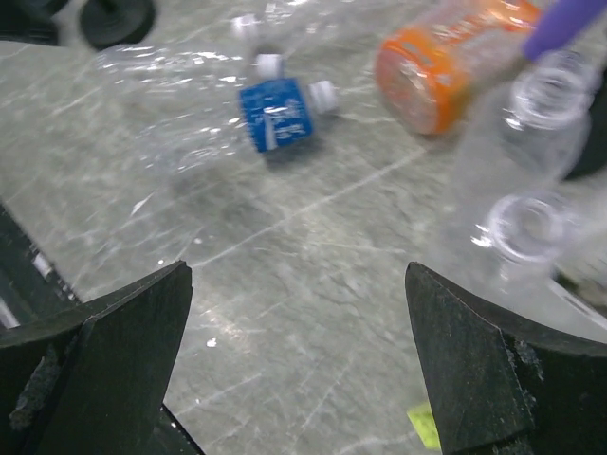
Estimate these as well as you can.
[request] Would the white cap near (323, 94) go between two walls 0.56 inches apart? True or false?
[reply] false
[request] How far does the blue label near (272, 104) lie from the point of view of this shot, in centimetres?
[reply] 36.9 centimetres
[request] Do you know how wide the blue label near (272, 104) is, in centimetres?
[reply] 5.9 centimetres
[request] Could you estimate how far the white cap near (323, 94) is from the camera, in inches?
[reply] 14.9 inches
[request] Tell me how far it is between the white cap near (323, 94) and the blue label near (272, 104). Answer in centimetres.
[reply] 5.4 centimetres
